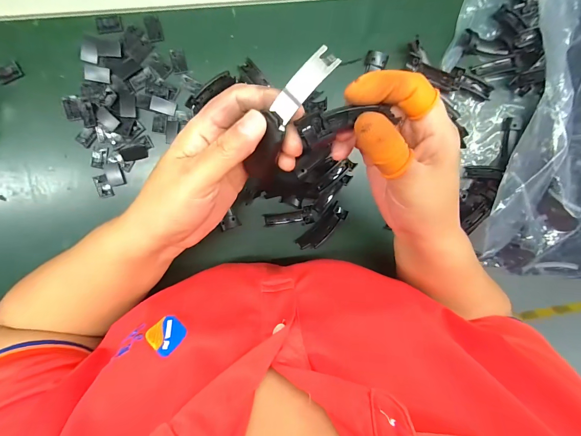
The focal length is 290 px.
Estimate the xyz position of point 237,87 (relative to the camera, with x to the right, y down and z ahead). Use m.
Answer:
(-0.033, -0.081, 0.182)

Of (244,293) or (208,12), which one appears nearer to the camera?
(244,293)

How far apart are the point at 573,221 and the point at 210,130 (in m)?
0.39

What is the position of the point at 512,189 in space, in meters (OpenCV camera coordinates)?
(0.243, -0.031, 0.321)

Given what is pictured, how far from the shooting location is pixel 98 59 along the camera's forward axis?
0.32 metres

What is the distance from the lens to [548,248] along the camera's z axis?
1.110 ft

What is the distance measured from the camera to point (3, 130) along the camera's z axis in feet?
1.06

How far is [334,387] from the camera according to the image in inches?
7.04

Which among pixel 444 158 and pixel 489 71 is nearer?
pixel 444 158

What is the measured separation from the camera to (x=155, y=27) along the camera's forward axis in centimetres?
31.9

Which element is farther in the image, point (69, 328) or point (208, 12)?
point (208, 12)

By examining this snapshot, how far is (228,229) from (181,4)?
0.25 m

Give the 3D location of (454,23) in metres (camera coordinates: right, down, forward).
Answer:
(0.196, -0.233, 0.352)

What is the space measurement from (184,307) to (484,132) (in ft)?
1.33

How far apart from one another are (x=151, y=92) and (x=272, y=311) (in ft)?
0.89

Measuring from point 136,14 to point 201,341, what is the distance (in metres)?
0.34

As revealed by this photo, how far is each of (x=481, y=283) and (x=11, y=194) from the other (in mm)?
509

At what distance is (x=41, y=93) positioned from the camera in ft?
1.04

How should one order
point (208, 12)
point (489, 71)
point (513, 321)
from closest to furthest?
point (513, 321)
point (208, 12)
point (489, 71)

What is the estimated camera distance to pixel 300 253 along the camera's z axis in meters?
0.39

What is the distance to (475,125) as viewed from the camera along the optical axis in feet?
1.23

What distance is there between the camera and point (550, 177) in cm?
30.7

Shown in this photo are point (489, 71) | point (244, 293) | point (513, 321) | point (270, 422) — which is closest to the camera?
point (270, 422)
